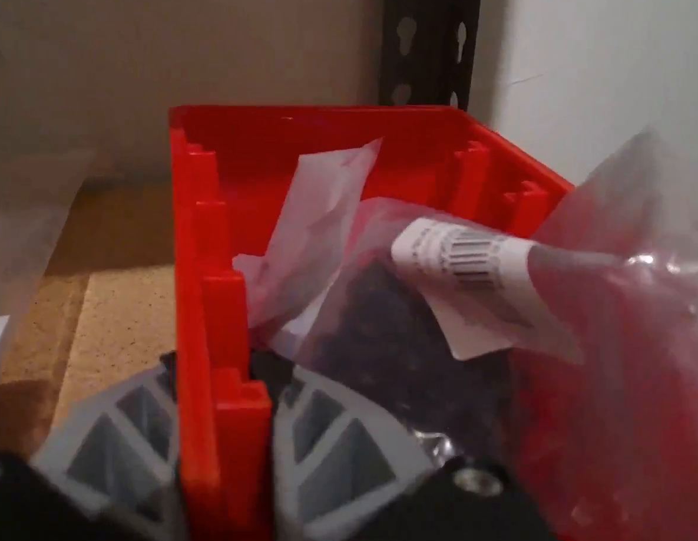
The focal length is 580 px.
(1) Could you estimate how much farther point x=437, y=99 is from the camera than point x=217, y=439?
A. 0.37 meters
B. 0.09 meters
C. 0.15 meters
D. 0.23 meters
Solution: D
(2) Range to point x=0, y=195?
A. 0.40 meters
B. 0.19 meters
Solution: B
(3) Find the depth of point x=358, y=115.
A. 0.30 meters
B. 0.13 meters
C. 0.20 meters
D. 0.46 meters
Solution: C
